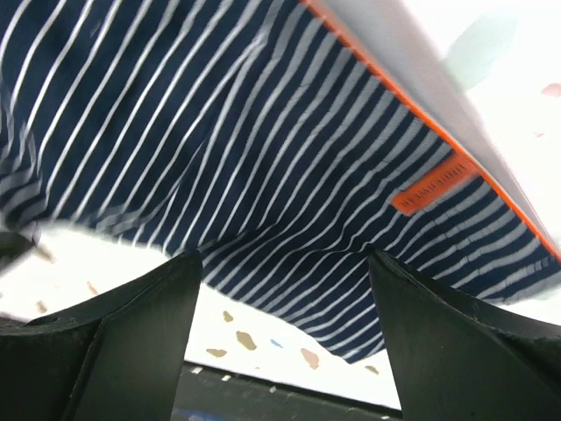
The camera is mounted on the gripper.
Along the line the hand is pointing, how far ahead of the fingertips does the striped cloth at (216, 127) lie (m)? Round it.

0.03 m

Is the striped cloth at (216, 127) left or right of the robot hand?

Left

